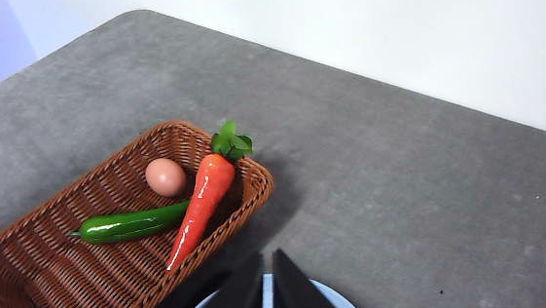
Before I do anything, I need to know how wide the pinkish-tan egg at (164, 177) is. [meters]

Something like 0.050 meters.

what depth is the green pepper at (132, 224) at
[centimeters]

The green pepper at (132, 224) sits about 48.6 centimeters away.

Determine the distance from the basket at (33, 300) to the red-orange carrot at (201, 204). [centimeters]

I get 20.3 centimeters.

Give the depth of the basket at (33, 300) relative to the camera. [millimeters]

464 millimeters or so.

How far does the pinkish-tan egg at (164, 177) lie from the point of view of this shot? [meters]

About 0.527 meters.

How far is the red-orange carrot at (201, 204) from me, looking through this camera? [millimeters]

Close to 471 millimeters.

